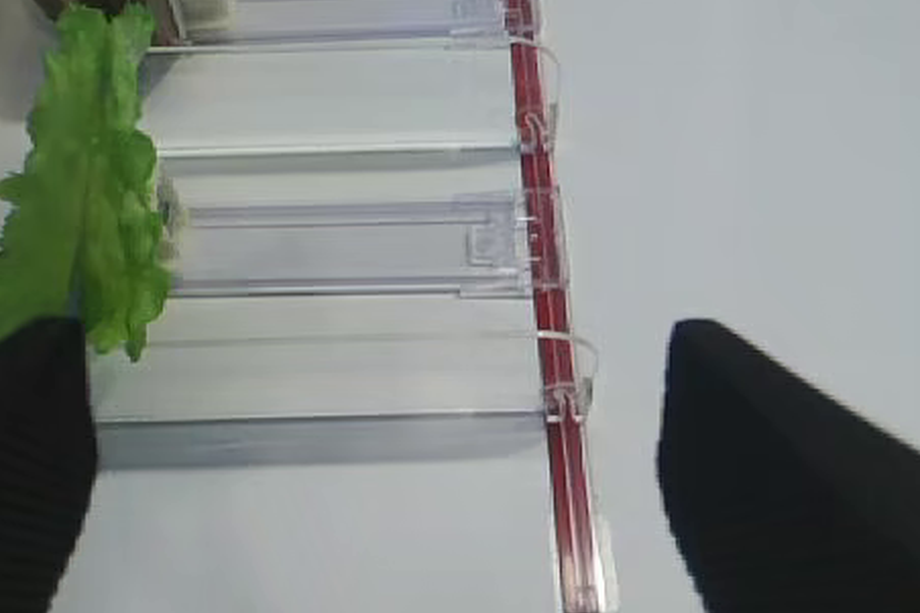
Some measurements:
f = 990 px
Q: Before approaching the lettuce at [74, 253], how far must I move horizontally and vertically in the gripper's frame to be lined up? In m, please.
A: Move the gripper 0.081 m to the left and 0.051 m down.
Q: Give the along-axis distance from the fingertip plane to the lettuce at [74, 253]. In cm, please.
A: Approx. 13.3 cm.
